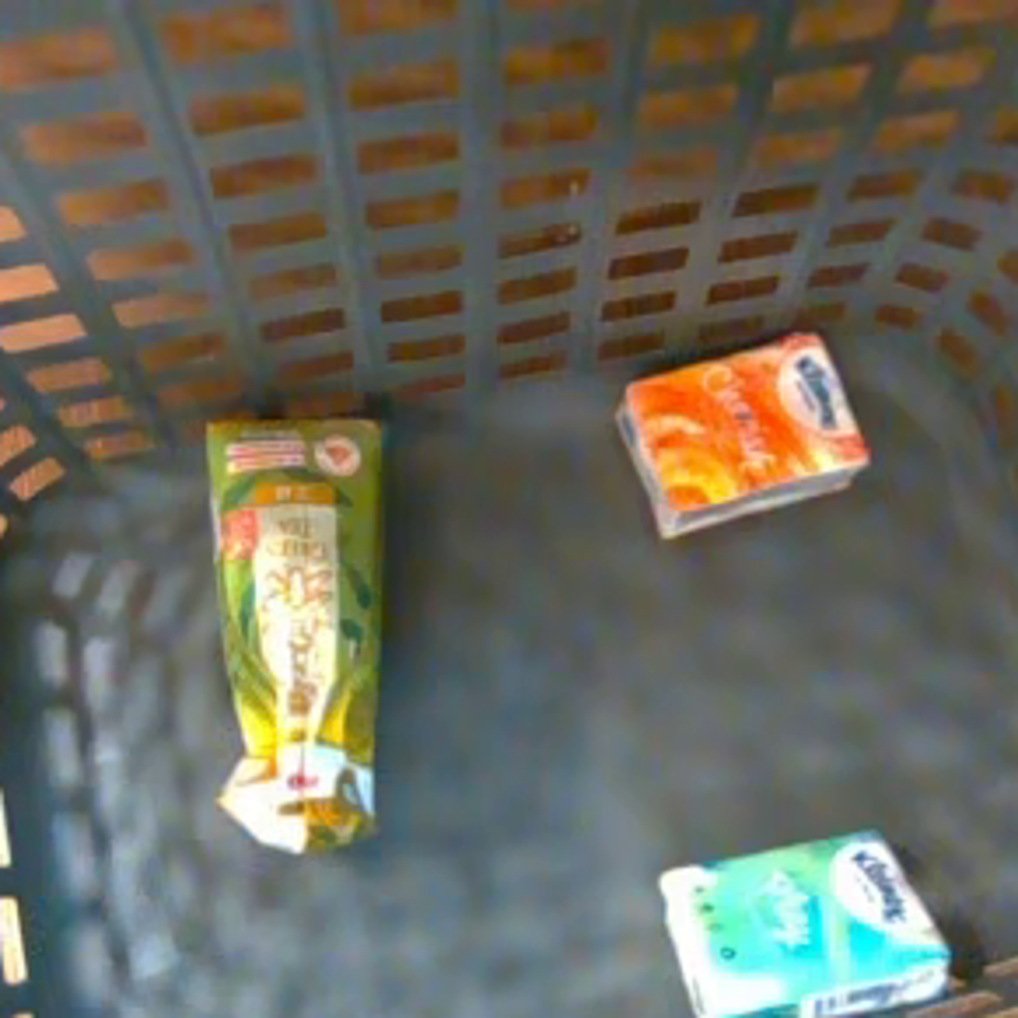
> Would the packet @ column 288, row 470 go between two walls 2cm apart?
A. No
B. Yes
A. No
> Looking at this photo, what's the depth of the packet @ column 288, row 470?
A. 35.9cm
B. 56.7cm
A. 35.9cm
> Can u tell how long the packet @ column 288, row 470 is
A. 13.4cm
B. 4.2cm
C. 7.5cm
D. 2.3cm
A. 13.4cm
